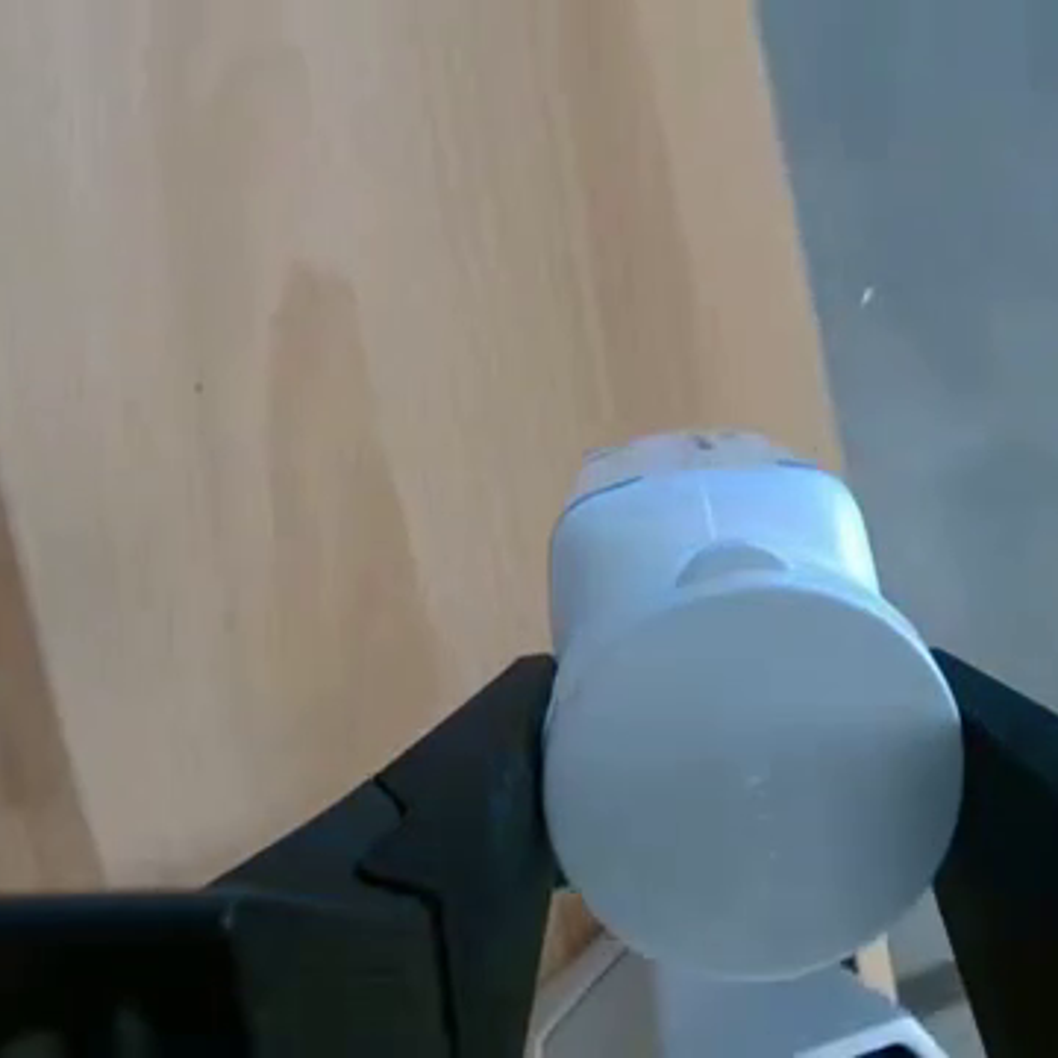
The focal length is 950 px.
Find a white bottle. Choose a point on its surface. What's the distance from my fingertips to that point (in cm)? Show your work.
Where the fingertips would meet: pixel (740, 689), depth: about 10.9 cm
White bottle: pixel (750, 724), depth: about 8.2 cm
Forward = object depth - fingertip depth = 8.2 - 10.9 = -2.7 cm
Right of the fingertips: about -0.2 cm
Down from the fingertips: about -0.2 cm
Total distance = sqrt(forward^2 + right^2 + down^2) = sqrt((-2.7)^2 + (-0.2)^2 + (-0.2)^2) = 2.7 cm
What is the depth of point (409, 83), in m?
0.226
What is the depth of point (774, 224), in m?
0.255
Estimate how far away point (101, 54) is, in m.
0.204
